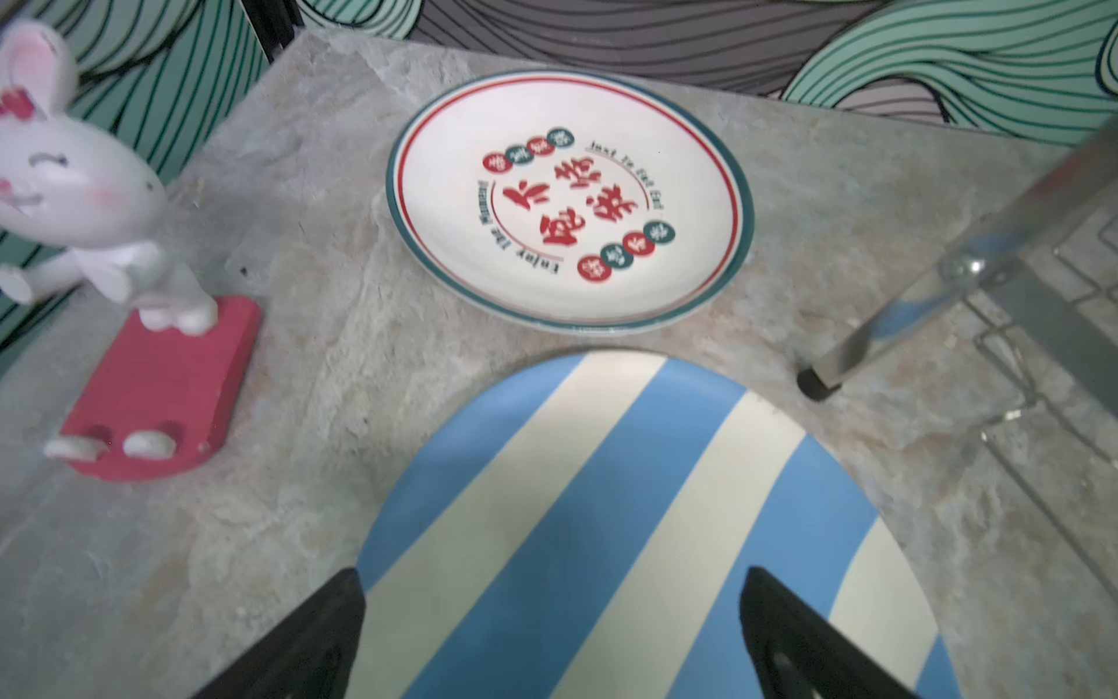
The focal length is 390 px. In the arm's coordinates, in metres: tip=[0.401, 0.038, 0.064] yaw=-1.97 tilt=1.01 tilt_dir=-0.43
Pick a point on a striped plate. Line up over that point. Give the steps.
Striped plate: pixel (580, 518)
Going straight down, the gripper lands at: (540, 595)
Error right in the picture ~ 0.015 m
Error up in the picture ~ 0.025 m
Picture right, in the arm's axes = (cos(yaw), sin(yaw)) = (cos(-1.97), sin(-1.97)) = (-0.389, -0.921)
Picture up, in the arm's axes = (-sin(yaw), cos(yaw)) = (0.921, -0.389)
Move = error right * picture right + error up * picture up = 0.015 * (-0.389, -0.921) + 0.025 * (0.921, -0.389) = (0.017, -0.024) m
Goal = tip + move = (0.401, 0.038) + (0.017, -0.024) = (0.418, 0.014) m
Length of the move = sqrt(0.017**2 + (-0.024)**2) = 0.029 m
Lined up before the move (within 0.02 m)? 0.029 >= 0.02, so no
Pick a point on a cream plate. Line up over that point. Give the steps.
Cream plate: pixel (572, 202)
Going straight down, the gripper lands at: (540, 595)
Error right in the picture ~ 0.017 m
Error up in the picture ~ 0.192 m
Picture right, in the arm's axes = (cos(yaw), sin(yaw)) = (cos(-1.97), sin(-1.97)) = (-0.389, -0.921)
Picture up, in the arm's axes = (-sin(yaw), cos(yaw)) = (0.921, -0.389)
Move = error right * picture right + error up * picture up = 0.017 * (-0.389, -0.921) + 0.192 * (0.921, -0.389) = (0.170, -0.090) m
Goal = tip + move = (0.401, 0.038) + (0.170, -0.090) = (0.571, -0.052) m
Length of the move = sqrt(0.170**2 + (-0.090)**2) = 0.192 m
Lined up before the move (within 0.02 m)? 0.192 >= 0.02, so no
